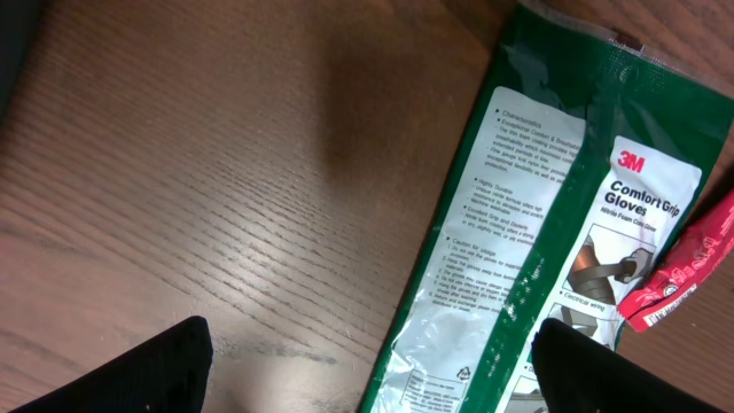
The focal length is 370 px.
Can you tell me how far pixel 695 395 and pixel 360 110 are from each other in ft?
0.91

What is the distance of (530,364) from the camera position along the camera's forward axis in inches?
8.24

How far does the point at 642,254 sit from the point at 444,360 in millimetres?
123

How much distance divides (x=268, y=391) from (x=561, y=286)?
178 millimetres

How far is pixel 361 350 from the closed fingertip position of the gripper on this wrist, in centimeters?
13.2

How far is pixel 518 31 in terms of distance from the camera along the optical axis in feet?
0.60

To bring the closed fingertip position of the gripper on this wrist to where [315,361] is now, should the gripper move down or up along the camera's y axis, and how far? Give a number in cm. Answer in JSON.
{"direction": "down", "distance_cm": 5.7}

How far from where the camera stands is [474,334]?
0.677ft

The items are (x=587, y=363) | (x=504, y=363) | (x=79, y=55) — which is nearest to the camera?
(x=587, y=363)

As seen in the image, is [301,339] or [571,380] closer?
[571,380]

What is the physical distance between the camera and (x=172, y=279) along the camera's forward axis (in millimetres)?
202

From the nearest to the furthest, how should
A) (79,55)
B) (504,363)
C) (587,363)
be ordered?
(587,363) → (79,55) → (504,363)

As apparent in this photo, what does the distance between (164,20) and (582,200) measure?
224 mm

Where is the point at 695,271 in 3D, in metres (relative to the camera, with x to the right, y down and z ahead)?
(0.179, 0.035, 0.203)

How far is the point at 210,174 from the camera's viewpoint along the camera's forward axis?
0.629 feet

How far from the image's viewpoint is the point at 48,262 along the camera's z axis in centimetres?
19.6

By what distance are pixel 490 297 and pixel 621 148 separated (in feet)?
0.34

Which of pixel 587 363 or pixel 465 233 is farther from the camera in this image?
pixel 465 233

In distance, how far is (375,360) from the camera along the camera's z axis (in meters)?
0.22

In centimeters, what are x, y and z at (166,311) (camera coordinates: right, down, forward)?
(-11.3, 5.8, 20.6)

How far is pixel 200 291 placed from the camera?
0.672 feet

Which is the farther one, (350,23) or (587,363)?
(350,23)

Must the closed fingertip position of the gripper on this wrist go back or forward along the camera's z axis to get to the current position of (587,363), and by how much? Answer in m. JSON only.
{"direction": "back", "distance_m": 0.024}

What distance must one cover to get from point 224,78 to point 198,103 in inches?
0.70

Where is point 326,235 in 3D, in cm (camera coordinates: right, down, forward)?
(-2.4, 1.5, 20.2)

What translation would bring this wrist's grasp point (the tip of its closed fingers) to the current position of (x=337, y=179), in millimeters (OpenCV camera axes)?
(-16, -48, 100)

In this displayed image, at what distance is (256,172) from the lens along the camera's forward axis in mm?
193
